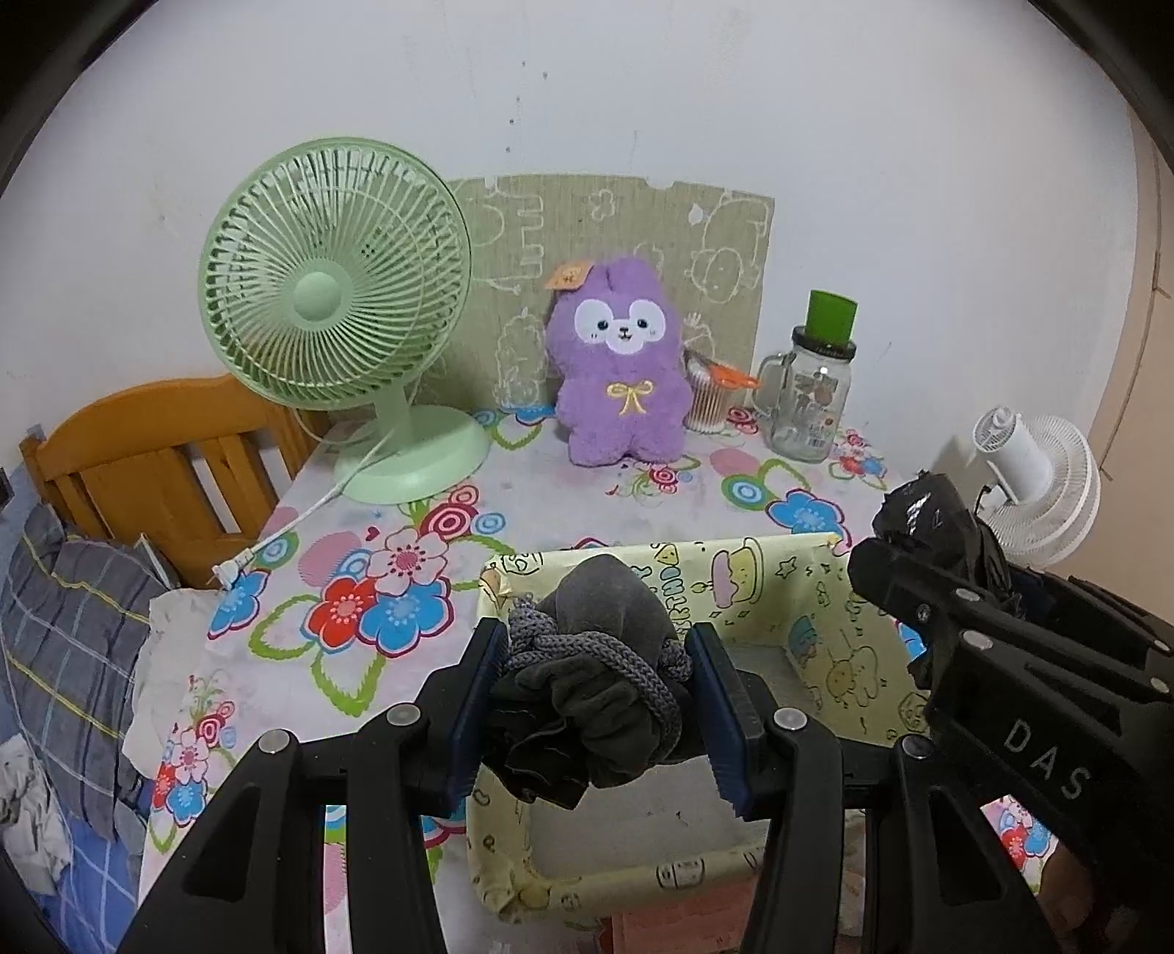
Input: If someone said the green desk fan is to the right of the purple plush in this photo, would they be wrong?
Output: yes
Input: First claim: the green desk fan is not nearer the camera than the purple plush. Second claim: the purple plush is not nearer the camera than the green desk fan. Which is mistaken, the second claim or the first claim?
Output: the first claim
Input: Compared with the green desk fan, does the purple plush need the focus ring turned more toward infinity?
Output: yes
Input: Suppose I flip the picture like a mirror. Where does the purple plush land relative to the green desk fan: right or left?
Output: left
